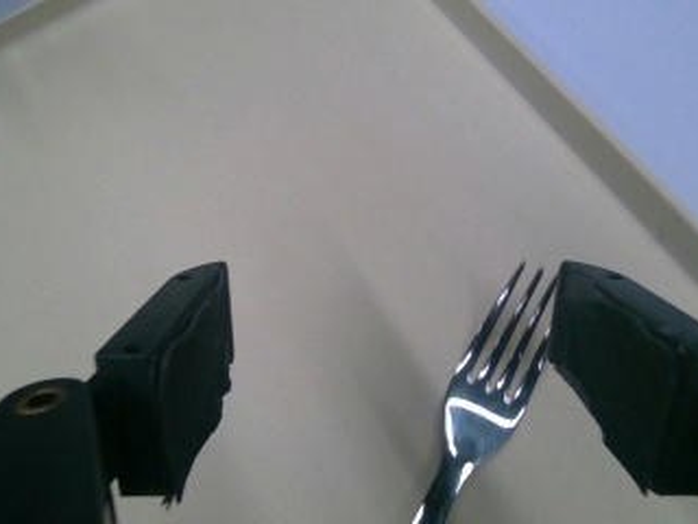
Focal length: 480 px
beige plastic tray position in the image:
column 105, row 143
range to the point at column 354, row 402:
16.5 cm.
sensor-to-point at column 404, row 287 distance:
17.8 cm.
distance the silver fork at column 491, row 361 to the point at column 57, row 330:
16.7 cm.
